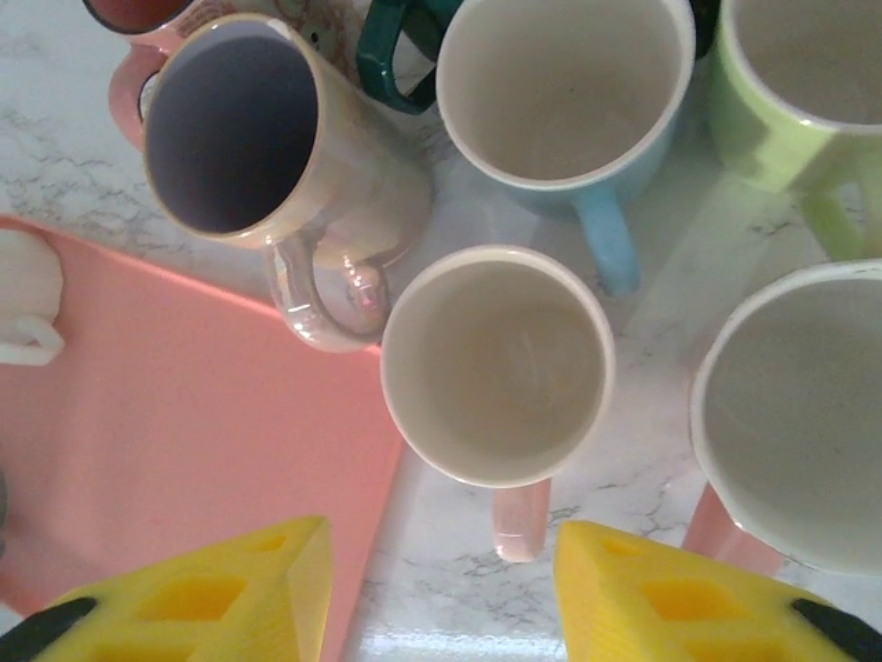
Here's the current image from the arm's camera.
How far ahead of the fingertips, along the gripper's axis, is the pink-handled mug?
17.7 centimeters.
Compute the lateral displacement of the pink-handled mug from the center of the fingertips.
2.6 centimeters right.
